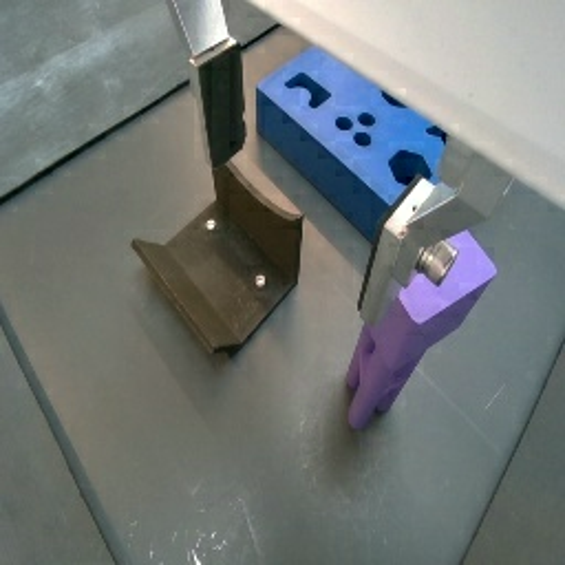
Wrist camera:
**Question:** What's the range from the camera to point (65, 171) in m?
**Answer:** 0.41 m.

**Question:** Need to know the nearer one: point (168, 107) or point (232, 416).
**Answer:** Point (232, 416).

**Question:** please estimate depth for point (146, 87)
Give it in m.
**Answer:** 0.46 m.

